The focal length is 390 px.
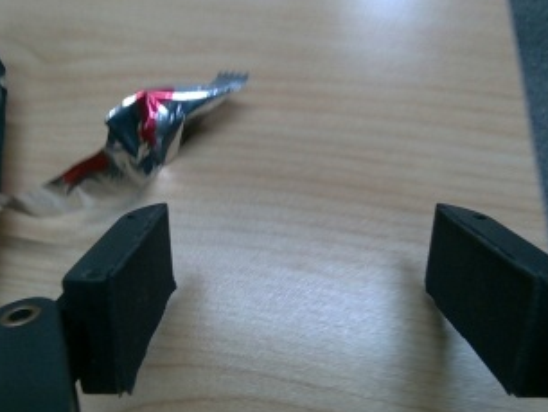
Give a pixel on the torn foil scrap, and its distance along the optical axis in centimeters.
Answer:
(155,121), 12.4 centimeters

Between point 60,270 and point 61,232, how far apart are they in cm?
1.3

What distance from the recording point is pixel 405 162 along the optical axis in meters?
0.132

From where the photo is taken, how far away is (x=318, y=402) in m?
0.098

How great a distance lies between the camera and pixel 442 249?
8.6cm

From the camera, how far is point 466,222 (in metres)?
0.081

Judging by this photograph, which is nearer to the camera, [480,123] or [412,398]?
[412,398]

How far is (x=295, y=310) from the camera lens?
0.358ft

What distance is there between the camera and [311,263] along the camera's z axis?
116 mm

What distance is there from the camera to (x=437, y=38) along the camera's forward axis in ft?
0.533

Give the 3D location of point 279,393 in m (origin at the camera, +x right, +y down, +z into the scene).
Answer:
(0.001, 0.047, 0.099)

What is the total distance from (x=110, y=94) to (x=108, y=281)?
0.361 feet

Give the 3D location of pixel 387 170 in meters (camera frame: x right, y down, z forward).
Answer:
(0.038, -0.012, 0.131)

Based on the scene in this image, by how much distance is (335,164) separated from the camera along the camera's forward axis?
0.434 feet

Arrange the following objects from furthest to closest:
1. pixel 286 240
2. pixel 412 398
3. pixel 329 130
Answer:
1. pixel 329 130
2. pixel 286 240
3. pixel 412 398

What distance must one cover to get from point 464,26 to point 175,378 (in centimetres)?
17.4

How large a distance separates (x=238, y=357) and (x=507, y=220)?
9.0 cm

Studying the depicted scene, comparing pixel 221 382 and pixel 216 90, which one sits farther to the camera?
pixel 216 90
